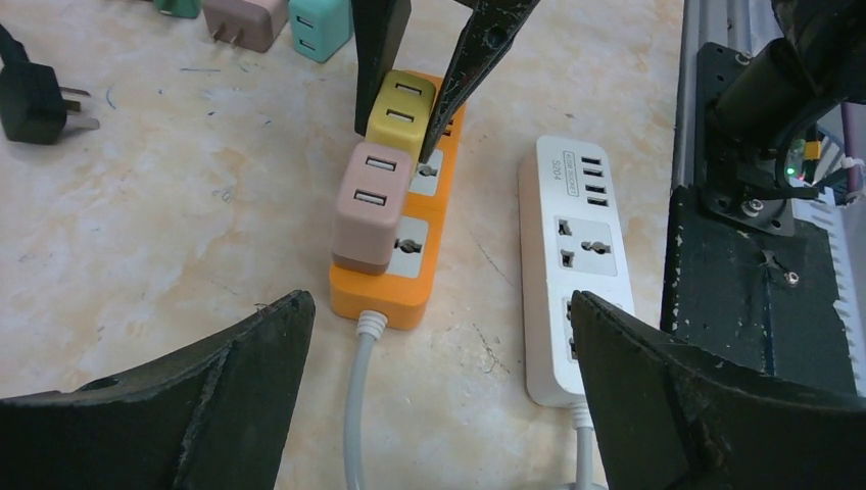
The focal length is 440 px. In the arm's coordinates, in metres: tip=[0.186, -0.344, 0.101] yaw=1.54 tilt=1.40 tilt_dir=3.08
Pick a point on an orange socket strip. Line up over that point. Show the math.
Orange socket strip: pixel (392, 295)
Going straight down, the gripper lands at: (416, 369)
Offset right in the picture: about -0.015 m
Offset up in the picture: about 0.024 m
Picture right, in the arm's axes = (cos(yaw), sin(yaw)) = (cos(1.54), sin(1.54)) = (0.031, 1.000)
Picture up, in the arm's axes = (-sin(yaw), cos(yaw)) = (-1.000, 0.031)
Move = offset right * picture right + offset up * picture up = -0.015 * (0.031, 1.000) + 0.024 * (-1.000, 0.031) = (-0.024, -0.014) m
Target = tip + move = (0.186, -0.344) + (-0.024, -0.014) = (0.162, -0.358) m
Distance to move = sqrt((-0.024)^2 + (-0.014)^2) = 0.028 m
Lined up to begin with (within 0.02 m)? 0.028 >= 0.02, so no
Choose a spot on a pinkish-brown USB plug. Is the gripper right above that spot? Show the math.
Pinkish-brown USB plug: pixel (374, 188)
Going straight down, the gripper lands at: (416, 369)
Offset right in the picture: about -0.026 m
Offset up in the picture: about 0.049 m
Picture right, in the arm's axes = (cos(yaw), sin(yaw)) = (cos(1.54), sin(1.54)) = (0.031, 1.000)
Picture up, in the arm's axes = (-sin(yaw), cos(yaw)) = (-1.000, 0.031)
Move = offset right * picture right + offset up * picture up = -0.026 * (0.031, 1.000) + 0.049 * (-1.000, 0.031) = (-0.050, -0.024) m
Target = tip + move = (0.186, -0.344) + (-0.050, -0.024) = (0.136, -0.368) m
Distance to move = sqrt((-0.050)^2 + (-0.024)^2) = 0.055 m
Lined up (within 0.02 m)? 0.055 >= 0.02, so no
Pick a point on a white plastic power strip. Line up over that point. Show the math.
White plastic power strip: pixel (572, 250)
Going straight down, the gripper lands at: (416, 369)
Offset right in the picture: about 0.080 m
Offset up in the picture: about 0.058 m
Picture right, in the arm's axes = (cos(yaw), sin(yaw)) = (cos(1.54), sin(1.54)) = (0.031, 1.000)
Picture up, in the arm's axes = (-sin(yaw), cos(yaw)) = (-1.000, 0.031)
Move = offset right * picture right + offset up * picture up = 0.080 * (0.031, 1.000) + 0.058 * (-1.000, 0.031) = (-0.056, 0.082) m
Target = tip + move = (0.186, -0.344) + (-0.056, 0.082) = (0.130, -0.262) m
Distance to move = sqrt((-0.056)^2 + 0.082^2) = 0.099 m
Lined up to begin with (within 0.02 m)? 0.099 >= 0.02, so no
